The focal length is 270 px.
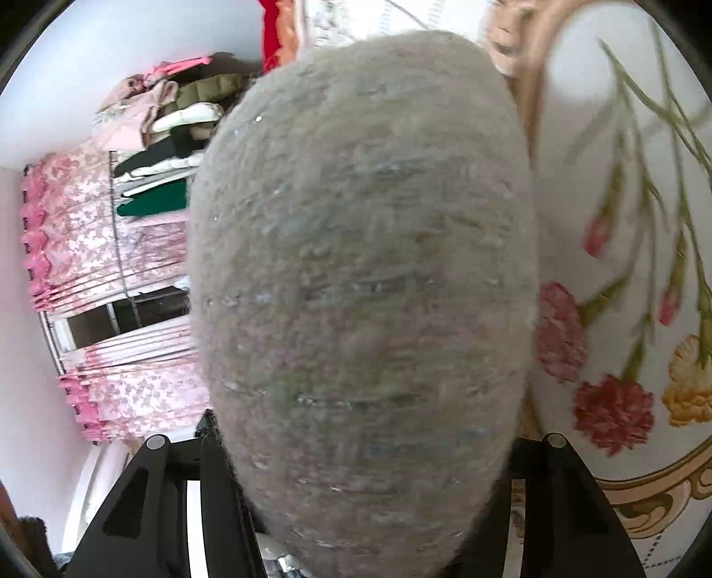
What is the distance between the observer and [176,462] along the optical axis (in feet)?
0.207

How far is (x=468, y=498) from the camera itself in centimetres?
4.7

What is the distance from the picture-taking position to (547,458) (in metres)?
0.060

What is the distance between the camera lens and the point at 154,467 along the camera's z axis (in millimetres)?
53

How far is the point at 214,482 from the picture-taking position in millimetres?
56

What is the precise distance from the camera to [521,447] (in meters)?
0.070

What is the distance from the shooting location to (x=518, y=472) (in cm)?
6.2

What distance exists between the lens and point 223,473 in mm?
60
